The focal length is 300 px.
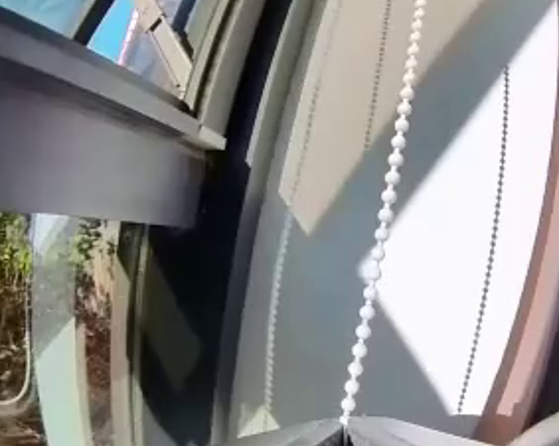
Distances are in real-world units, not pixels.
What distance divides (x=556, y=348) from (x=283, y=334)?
0.28m

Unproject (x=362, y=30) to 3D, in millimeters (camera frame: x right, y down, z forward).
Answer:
(74, -194, 271)

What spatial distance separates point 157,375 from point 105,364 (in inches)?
4.50

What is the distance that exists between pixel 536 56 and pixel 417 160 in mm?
153

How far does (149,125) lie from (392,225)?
20.3 centimetres

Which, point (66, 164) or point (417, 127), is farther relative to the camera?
point (417, 127)

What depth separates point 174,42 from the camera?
1.004 feet

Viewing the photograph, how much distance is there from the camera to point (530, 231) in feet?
0.61

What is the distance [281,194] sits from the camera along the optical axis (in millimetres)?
289

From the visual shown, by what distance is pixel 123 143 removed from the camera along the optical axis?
200 mm

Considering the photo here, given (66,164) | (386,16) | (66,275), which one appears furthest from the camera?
(66,275)

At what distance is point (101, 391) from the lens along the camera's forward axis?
0.36 metres

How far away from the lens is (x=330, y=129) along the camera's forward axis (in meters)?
0.27

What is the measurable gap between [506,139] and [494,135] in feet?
0.04

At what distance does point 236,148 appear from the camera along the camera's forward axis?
10.89 inches

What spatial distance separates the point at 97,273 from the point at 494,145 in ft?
1.55

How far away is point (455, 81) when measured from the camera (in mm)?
227

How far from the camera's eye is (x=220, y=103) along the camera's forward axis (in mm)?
261

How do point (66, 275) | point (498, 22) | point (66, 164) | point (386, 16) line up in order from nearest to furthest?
point (66, 164), point (498, 22), point (386, 16), point (66, 275)

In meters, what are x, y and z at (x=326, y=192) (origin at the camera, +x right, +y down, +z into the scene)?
(0.042, -0.028, 0.269)

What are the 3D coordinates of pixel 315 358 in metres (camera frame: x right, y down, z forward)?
(0.031, 0.126, 0.258)

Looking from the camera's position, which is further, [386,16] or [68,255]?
[68,255]

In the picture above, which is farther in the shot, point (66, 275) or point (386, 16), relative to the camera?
point (66, 275)
